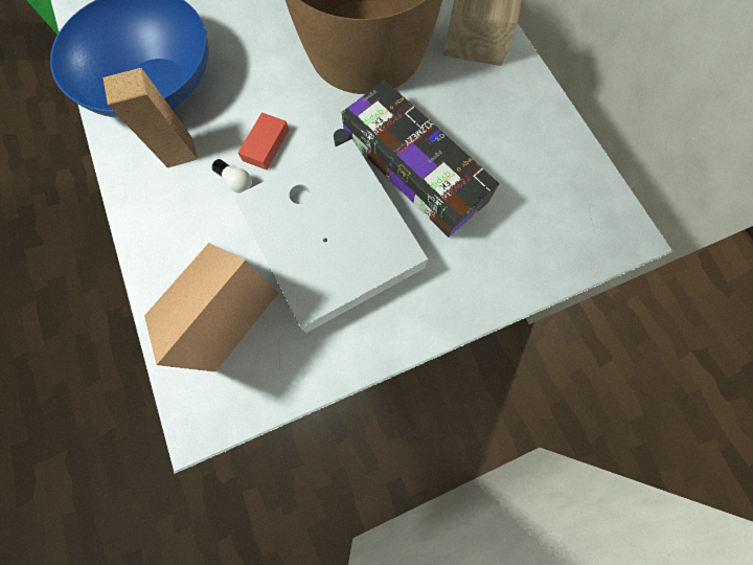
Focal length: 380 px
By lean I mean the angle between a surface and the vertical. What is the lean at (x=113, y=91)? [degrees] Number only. 90
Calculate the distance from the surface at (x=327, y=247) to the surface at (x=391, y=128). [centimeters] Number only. 15
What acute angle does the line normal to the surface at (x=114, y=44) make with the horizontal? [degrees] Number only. 52
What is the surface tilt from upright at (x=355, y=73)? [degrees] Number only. 10
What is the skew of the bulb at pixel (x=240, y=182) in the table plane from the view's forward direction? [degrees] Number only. 53
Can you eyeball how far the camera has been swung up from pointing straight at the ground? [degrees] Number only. 16
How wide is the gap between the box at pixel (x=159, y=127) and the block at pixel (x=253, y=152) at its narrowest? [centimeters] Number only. 5
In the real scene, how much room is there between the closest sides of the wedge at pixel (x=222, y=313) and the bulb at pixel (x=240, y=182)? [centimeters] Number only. 6
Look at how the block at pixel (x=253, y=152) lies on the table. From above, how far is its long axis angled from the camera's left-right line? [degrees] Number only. 67
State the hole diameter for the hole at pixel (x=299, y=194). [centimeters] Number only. 2
